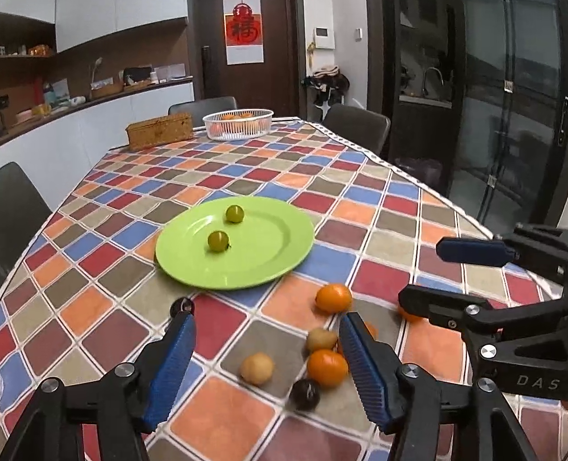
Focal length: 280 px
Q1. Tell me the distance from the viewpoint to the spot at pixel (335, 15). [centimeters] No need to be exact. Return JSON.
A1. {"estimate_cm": 189}

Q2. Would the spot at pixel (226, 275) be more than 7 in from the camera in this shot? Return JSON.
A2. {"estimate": true}

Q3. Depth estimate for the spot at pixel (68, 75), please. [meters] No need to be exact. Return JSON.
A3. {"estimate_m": 1.47}

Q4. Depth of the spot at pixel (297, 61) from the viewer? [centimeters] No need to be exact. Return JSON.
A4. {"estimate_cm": 216}

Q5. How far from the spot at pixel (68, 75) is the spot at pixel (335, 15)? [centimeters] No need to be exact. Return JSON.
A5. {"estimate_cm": 233}

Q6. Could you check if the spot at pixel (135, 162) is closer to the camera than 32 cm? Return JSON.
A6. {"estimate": false}

